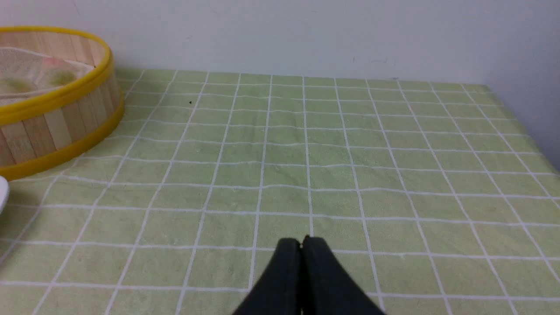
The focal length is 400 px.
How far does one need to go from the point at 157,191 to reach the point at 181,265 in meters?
0.10

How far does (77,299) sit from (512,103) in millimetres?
637

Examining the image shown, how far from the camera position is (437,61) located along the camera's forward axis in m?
0.59

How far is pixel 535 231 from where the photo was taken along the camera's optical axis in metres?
0.35

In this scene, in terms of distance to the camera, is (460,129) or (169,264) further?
(460,129)

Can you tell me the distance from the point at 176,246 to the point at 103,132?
0.643 feet

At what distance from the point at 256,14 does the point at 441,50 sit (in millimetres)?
272

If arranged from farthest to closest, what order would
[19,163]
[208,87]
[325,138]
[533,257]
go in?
[208,87]
[325,138]
[19,163]
[533,257]

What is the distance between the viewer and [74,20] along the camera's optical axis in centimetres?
57.0

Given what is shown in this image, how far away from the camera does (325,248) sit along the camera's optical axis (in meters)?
0.11

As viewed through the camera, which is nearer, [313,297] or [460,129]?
[313,297]

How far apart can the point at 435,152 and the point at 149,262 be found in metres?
0.32

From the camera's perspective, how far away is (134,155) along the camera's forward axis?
0.42 meters

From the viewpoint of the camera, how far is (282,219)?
35.1 cm

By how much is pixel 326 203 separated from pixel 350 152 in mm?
94

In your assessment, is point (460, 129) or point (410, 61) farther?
point (410, 61)

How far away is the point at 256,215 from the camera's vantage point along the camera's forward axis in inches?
13.94

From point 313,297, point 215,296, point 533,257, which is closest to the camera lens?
point 313,297

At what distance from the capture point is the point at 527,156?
1.485 feet

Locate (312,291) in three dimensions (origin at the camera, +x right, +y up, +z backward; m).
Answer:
(0.005, -0.028, -0.089)

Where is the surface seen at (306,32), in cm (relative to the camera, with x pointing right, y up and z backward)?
(2.7, 18.9, -57.0)

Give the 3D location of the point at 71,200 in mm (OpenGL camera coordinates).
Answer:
(-194, -32, -358)

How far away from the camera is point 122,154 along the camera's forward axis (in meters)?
0.42
